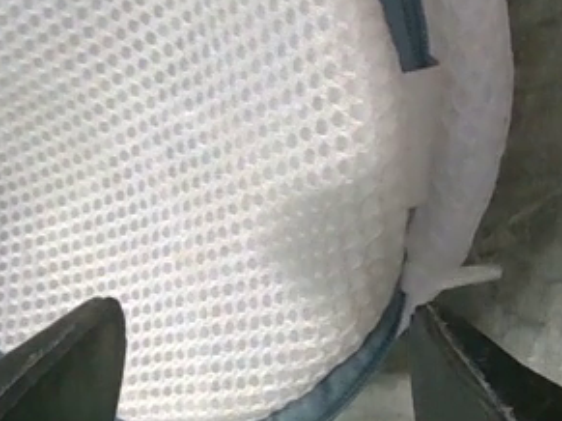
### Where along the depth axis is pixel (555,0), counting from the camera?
Approximately 6.7 in.

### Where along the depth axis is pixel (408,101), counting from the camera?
Approximately 5.4 in.

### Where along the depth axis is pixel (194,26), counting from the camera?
Approximately 6.3 in.

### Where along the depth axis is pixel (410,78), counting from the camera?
Approximately 5.4 in.

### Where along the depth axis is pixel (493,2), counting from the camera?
Approximately 5.8 in.

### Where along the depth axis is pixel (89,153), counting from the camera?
Approximately 7.7 in.

